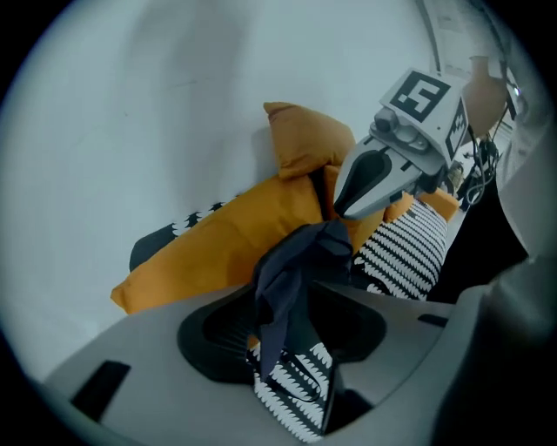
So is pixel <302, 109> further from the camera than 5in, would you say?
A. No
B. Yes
B
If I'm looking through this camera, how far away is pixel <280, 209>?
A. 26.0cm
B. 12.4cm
A
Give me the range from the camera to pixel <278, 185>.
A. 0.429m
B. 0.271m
B
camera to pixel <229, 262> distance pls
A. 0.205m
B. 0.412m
A
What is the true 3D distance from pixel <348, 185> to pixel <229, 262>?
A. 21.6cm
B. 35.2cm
A
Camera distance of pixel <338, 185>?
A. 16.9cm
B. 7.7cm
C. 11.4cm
A
